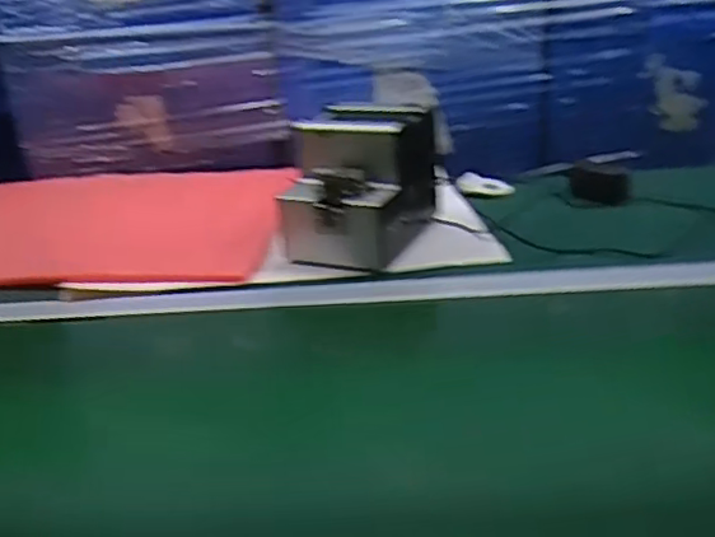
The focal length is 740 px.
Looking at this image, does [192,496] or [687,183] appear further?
[192,496]

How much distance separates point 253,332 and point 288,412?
0.143 m

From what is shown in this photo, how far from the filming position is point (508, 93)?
116.6 centimetres

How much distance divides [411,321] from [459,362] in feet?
0.335

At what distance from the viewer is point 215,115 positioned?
45.63 inches

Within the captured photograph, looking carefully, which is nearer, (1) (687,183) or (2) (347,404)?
(1) (687,183)

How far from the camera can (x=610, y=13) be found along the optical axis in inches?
44.14

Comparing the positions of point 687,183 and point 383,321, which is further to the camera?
point 383,321

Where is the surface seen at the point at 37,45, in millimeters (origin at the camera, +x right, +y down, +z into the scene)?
(-472, -329, 1097)

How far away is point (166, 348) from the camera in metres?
1.166

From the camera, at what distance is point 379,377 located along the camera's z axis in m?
1.222

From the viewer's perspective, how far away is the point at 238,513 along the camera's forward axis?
3.888 feet

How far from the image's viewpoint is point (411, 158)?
83.1cm

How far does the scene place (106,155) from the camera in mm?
1164

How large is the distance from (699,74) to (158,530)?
109.2cm

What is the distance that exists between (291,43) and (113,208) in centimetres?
36.4

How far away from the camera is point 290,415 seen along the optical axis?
1214mm

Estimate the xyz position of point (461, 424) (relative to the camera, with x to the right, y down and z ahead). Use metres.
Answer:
(0.167, 0.251, 1.200)

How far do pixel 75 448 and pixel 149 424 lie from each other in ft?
0.367

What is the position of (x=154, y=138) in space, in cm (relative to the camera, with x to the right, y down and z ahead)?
(-31.9, -20.5, 117.0)

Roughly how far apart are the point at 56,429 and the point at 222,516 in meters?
0.288
